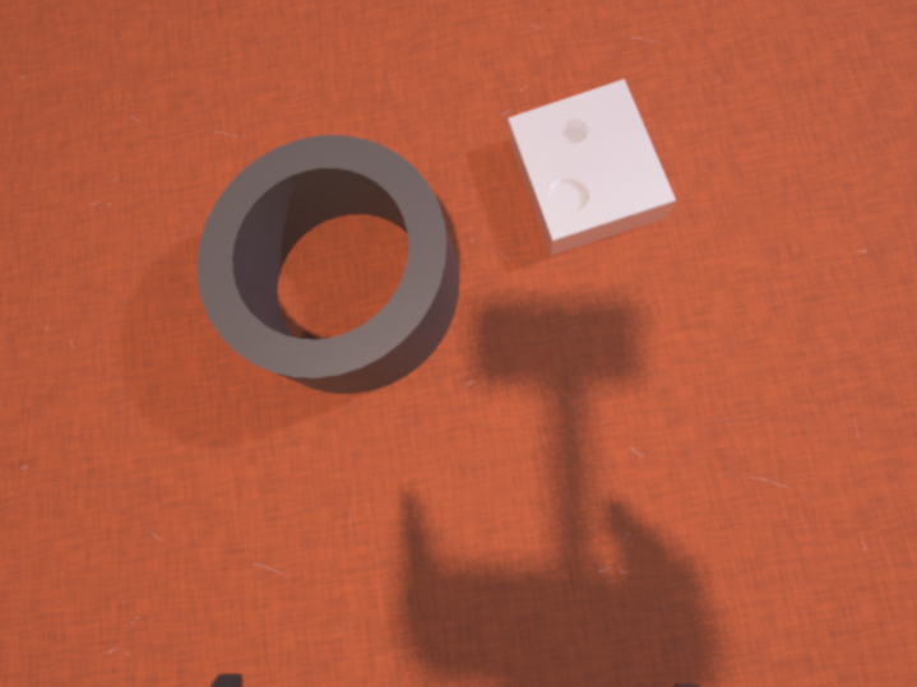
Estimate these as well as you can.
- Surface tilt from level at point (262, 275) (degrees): 90
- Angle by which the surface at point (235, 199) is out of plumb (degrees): 90
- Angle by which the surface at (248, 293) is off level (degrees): 90
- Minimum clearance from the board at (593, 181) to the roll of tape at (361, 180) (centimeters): 4
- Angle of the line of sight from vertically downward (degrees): 14
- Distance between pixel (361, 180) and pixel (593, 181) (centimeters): 10
